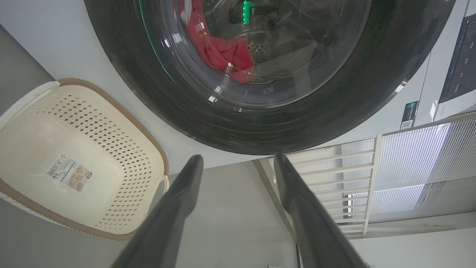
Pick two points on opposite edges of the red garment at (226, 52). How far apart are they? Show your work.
Real size ≈ 15.7 cm
Edges: (189, 19), (250, 73)
Apparent size = √((250 − 189)² + (73 − 19)²) = 81 px
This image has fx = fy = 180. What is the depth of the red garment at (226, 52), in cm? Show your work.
Depth = focal length × real size ÷ apparent size = 180 × 15.7 ÷ 81 = 34.9 cm
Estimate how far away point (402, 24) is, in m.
0.218
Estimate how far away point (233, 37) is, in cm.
36.9
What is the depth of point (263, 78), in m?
0.389
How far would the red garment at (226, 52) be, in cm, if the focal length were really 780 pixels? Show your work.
Depth = focal length × real size ÷ apparent size = 780 × 15.7 ÷ 81 = 151.2 cm
